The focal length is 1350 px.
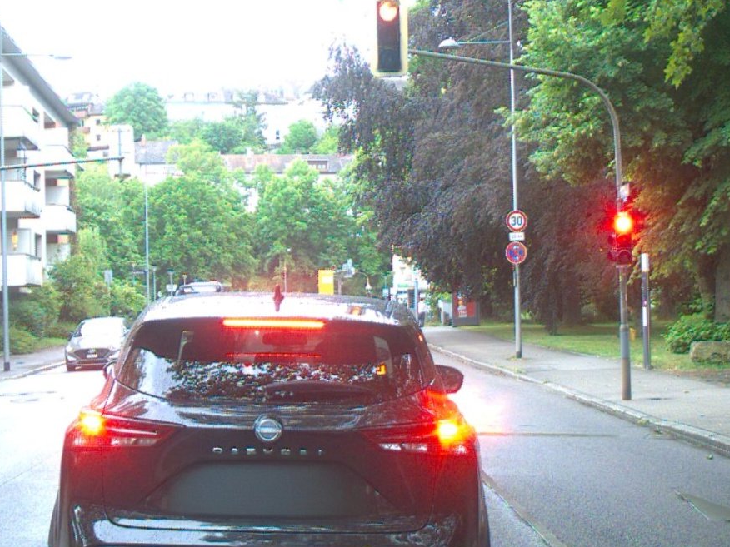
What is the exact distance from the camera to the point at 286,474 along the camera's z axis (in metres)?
5.12

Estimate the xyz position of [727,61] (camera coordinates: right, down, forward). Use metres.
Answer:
(8.67, -4.85, 32.60)

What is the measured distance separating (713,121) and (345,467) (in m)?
29.9

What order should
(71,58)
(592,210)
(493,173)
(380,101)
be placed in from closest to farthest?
1. (71,58)
2. (493,173)
3. (592,210)
4. (380,101)

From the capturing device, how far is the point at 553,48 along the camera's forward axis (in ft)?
108

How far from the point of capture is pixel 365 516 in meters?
5.07

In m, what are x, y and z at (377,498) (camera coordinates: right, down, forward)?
(0.05, 0.81, 5.08)

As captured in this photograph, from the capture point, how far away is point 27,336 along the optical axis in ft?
168

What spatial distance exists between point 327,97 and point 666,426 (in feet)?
153

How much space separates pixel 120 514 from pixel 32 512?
220 inches

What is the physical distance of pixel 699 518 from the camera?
10.5 metres

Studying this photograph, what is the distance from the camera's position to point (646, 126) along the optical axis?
1294 inches

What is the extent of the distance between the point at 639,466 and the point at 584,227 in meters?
39.5

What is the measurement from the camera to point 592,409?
71.9 ft

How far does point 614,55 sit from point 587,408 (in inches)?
502

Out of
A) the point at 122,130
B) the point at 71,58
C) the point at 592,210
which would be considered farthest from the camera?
the point at 592,210

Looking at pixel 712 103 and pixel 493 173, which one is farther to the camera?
pixel 493 173

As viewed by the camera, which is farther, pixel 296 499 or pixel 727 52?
pixel 727 52

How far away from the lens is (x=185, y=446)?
5.06 meters

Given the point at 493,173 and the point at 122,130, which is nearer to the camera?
the point at 122,130

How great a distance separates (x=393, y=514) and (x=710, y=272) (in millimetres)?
31389

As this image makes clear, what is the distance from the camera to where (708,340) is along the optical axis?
30.2m

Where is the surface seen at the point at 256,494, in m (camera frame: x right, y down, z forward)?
(-0.41, 0.80, 5.05)
